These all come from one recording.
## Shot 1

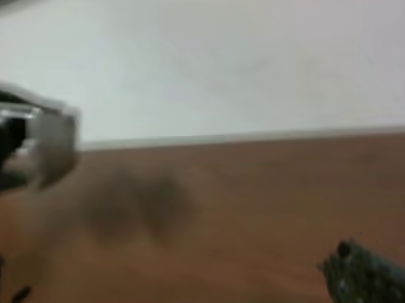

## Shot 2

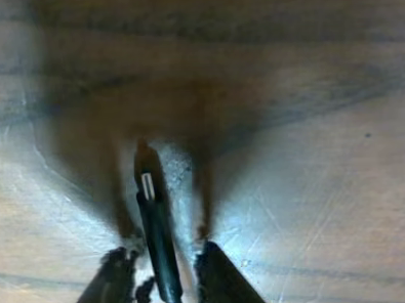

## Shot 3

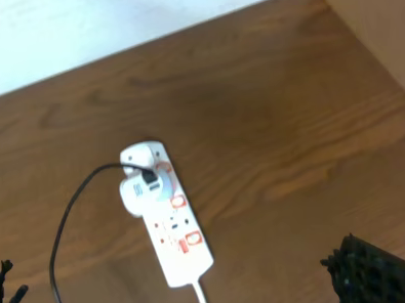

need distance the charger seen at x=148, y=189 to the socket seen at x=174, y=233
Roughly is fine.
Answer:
Estimated: 7 cm.
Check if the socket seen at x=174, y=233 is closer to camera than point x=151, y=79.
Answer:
Yes.
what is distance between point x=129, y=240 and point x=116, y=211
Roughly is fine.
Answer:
Somewhere around 5 cm.
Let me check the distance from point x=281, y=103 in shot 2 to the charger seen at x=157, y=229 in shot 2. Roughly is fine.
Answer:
I get 5 cm.
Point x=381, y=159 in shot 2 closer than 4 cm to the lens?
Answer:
No.
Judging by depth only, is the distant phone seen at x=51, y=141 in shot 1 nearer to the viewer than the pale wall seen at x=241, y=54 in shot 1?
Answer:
Yes.
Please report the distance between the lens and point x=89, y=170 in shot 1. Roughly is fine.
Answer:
About 69 cm.
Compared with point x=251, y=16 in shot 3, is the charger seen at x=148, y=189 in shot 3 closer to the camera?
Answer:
Yes.
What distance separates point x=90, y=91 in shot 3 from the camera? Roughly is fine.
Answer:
The camera is 57 cm from point x=90, y=91 in shot 3.
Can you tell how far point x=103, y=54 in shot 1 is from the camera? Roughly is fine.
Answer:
The camera is 67 cm from point x=103, y=54 in shot 1.
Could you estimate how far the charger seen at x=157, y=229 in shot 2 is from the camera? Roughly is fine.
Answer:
Looks like 9 cm.
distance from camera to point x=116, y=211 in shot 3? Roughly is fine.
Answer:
48 cm, roughly.
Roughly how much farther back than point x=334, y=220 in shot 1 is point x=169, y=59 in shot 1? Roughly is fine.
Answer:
About 21 cm further away.
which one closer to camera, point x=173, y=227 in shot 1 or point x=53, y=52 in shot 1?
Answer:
Point x=173, y=227 in shot 1 sits closer.
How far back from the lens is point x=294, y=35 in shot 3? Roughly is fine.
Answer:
About 64 cm.
